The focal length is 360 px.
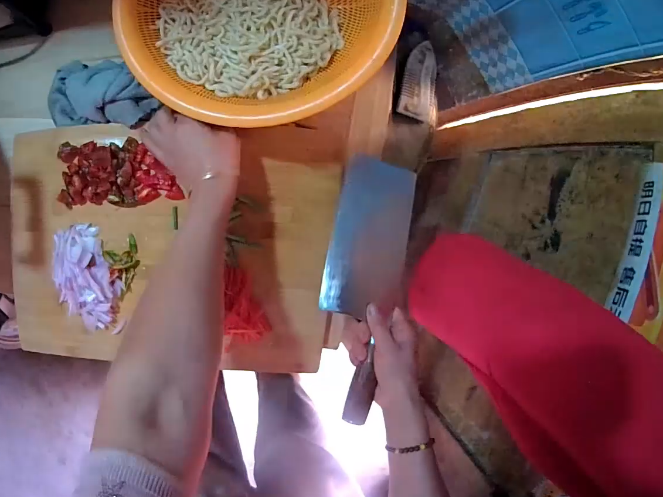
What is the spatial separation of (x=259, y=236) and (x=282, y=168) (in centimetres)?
8.7

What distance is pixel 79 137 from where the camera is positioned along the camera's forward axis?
1.172 feet

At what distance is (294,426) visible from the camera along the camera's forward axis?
0.592 m

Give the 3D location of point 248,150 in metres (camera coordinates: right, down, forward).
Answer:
(-0.096, -0.120, 0.419)

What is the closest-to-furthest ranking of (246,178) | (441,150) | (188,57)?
(188,57) → (246,178) → (441,150)

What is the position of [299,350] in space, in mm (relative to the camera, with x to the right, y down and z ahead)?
(-40, 133, 457)

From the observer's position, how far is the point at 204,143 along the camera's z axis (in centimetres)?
33.5

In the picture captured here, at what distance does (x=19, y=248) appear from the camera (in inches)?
13.80

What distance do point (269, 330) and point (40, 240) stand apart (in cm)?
33.2

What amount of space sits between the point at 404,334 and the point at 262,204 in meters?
0.224

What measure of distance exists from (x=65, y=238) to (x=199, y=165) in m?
0.207

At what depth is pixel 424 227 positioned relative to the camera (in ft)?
2.413

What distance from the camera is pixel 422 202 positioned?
2.509 ft

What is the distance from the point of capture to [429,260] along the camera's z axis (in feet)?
1.390

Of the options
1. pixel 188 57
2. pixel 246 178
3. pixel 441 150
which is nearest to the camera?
pixel 188 57

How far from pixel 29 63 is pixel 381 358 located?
634mm

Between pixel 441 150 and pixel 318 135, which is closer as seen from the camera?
pixel 318 135

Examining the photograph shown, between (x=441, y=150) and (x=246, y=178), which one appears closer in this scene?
(x=246, y=178)

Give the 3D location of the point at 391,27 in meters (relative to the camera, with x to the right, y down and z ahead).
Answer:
(0.064, -0.204, 0.286)

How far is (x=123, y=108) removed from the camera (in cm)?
35.3

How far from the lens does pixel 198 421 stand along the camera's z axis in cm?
21.5

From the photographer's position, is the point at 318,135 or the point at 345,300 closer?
the point at 345,300

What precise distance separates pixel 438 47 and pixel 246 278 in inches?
20.64
